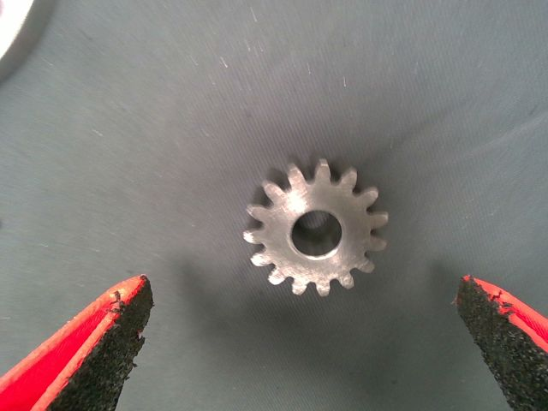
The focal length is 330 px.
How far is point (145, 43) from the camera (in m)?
0.10
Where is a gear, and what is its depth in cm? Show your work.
Pixel: (294, 240)
Endpoints: (311, 282), (320, 160)
Span in the image = sqrt((320 - 311)^2 + (282 - 160)^2) = 122 px
True span ≈ 4.1 cm
Distance from the camera = focal length * true span / span in the image = 330 * 4.1 / 122 = 11.1 cm
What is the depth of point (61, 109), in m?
0.11
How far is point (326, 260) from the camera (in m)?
0.11
